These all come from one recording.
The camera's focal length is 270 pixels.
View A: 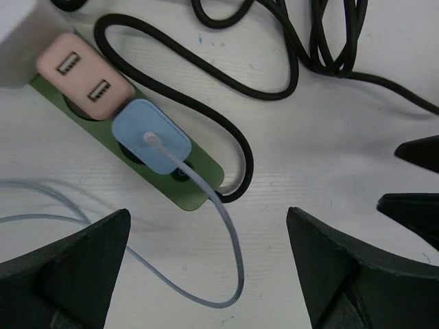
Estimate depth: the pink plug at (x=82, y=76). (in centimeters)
13.0

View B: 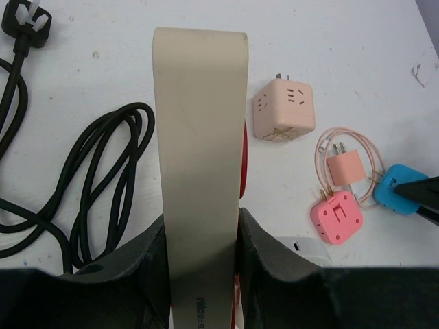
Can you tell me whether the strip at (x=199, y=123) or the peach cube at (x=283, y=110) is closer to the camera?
strip

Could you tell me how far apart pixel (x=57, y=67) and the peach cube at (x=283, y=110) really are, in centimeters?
24.2

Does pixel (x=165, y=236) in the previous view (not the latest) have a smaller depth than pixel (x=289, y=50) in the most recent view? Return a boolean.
true

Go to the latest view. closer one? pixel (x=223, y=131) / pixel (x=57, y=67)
pixel (x=223, y=131)

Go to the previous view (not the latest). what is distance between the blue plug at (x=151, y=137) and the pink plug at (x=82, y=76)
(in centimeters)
4.4

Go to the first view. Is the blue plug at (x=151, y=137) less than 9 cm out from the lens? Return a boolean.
false

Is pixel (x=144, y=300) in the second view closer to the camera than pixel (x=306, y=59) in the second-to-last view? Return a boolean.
true

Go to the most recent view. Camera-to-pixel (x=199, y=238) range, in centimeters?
10.3

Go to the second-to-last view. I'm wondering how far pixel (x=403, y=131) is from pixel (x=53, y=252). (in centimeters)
32.1

